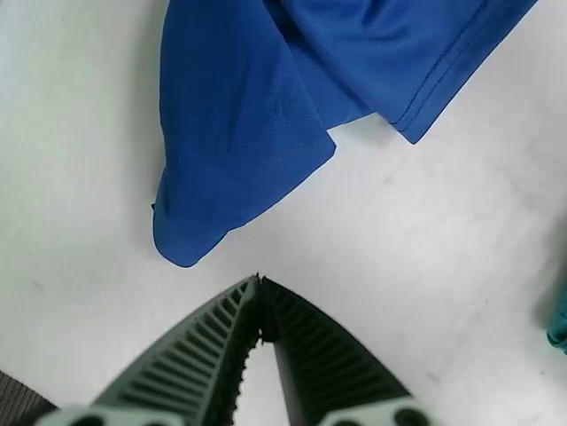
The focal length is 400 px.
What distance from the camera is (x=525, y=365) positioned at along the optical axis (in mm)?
227

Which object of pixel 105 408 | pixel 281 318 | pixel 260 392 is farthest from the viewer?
pixel 260 392

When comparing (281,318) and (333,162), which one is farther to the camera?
(333,162)

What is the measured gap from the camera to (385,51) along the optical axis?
0.182 meters

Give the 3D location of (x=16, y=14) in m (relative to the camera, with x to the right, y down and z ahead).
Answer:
(-0.167, -0.123, 0.246)

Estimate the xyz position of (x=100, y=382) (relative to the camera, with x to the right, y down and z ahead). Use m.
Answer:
(-0.123, 0.113, 0.269)

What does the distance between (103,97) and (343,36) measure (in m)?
0.152

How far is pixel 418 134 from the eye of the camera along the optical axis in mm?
204

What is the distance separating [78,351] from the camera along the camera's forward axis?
268 millimetres

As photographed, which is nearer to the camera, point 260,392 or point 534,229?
point 534,229

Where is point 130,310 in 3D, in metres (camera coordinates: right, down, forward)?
(-0.100, 0.062, 0.259)

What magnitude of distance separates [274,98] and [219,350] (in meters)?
0.119

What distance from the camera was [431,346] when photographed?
23.4cm

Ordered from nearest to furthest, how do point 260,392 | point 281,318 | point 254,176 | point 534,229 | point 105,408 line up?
point 105,408 < point 281,318 < point 254,176 < point 534,229 < point 260,392

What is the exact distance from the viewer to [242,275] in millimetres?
244

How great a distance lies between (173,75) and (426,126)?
0.127 m

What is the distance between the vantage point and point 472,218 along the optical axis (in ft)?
0.728

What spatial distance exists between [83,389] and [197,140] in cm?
19.6

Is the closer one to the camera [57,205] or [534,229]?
[534,229]

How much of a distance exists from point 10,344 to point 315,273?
21.7 cm

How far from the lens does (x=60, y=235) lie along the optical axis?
260 millimetres

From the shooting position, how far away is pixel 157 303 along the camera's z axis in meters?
0.256

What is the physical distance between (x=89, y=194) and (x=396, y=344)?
210 mm
